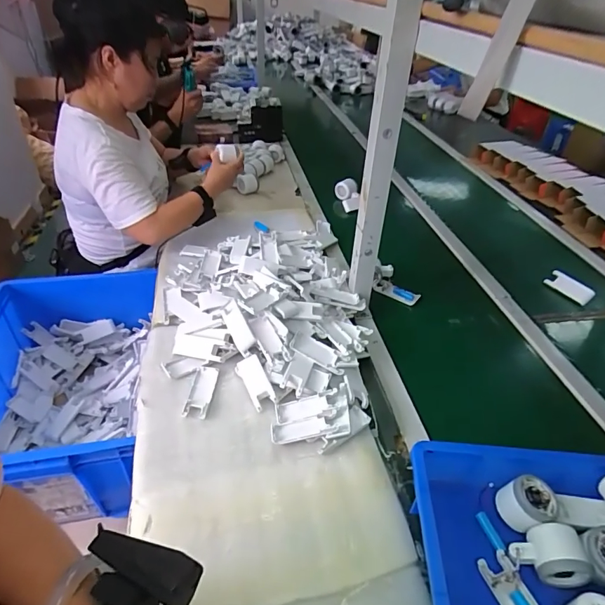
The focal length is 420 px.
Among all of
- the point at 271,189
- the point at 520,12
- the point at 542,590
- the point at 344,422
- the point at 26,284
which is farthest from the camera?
the point at 271,189

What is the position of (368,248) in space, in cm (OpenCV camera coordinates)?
(12.6, -10.6, 81.3)

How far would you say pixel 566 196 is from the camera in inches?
52.57

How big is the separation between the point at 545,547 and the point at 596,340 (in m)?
0.670

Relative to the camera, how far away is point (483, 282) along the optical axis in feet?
3.317

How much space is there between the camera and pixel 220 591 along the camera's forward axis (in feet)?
1.589

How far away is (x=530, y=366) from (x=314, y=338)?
70.1 cm

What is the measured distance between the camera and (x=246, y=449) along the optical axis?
0.627m

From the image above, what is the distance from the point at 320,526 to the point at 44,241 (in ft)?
3.559

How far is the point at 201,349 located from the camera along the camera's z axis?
754mm

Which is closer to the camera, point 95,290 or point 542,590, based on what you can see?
point 542,590

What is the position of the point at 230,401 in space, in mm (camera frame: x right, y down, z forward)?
(-121, 166, 700)

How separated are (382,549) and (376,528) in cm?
2.4

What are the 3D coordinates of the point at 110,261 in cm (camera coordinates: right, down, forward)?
(-52.0, -11.1, 112.8)

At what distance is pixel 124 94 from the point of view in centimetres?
98.5

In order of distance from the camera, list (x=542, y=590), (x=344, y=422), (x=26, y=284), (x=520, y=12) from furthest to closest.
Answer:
1. (x=26, y=284)
2. (x=344, y=422)
3. (x=542, y=590)
4. (x=520, y=12)

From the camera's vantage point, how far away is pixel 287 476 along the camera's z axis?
1.928 feet

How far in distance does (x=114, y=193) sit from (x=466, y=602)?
3.098 ft

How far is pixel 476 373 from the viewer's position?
1.200 meters

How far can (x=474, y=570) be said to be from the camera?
511 mm

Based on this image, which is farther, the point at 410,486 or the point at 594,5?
the point at 410,486

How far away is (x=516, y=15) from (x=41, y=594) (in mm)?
627

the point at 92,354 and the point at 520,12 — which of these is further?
the point at 92,354
